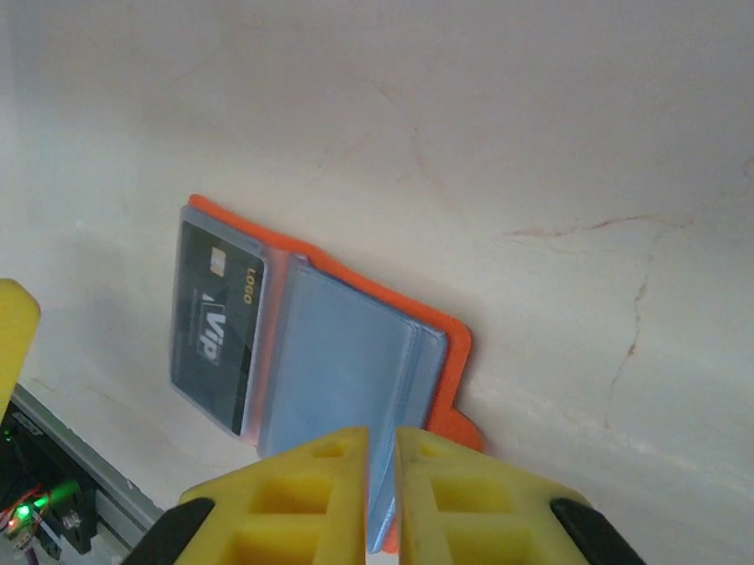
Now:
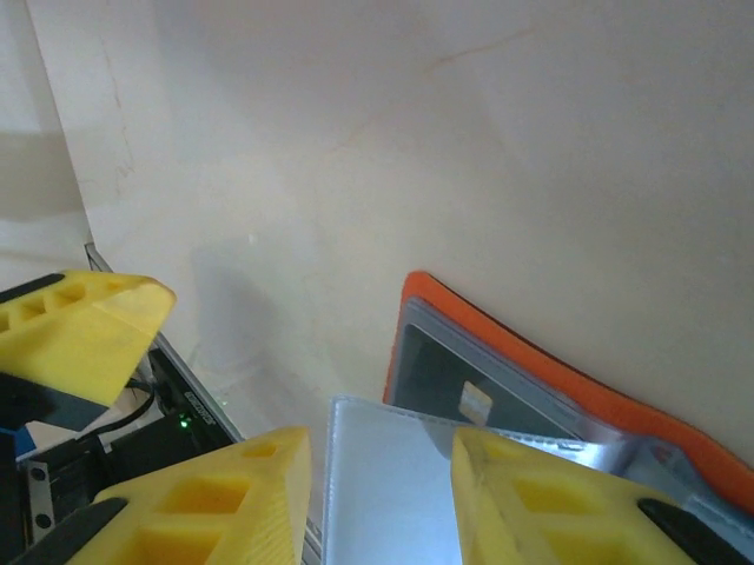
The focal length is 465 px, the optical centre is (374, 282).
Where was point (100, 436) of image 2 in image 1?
out of view
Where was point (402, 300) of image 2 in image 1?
[184, 217]
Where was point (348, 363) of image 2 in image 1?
[158, 286]
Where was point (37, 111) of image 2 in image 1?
out of view
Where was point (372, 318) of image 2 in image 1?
[171, 241]
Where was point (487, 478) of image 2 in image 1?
on the gripper
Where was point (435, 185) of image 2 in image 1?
[194, 140]
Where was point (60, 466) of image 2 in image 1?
out of view
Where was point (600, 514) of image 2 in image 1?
on the gripper
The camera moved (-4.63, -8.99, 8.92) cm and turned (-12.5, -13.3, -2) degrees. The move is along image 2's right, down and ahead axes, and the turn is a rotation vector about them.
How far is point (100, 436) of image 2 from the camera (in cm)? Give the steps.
Same point in image 1: out of view, so can't triangulate
Depth ≈ 34.1 cm
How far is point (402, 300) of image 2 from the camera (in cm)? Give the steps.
Same point in image 1: (184, 217)
Lens distortion: small
With the camera's turn undone = (184, 217) rotated by (12.5, 13.3, 2) degrees = (298, 111)
Shift in y = 111 - 300 = -189 px
Pixels from centre = 111 - 282 = -171 px
Depth = (focal length × move down - pixels from centre × move ahead) / shift = (465 × (-8.99) - (-171) × 8.92) / (-189) = (-4180.35 - (-1525.32)) / (-189) = -2655.03 / (-189) = 14.0 cm
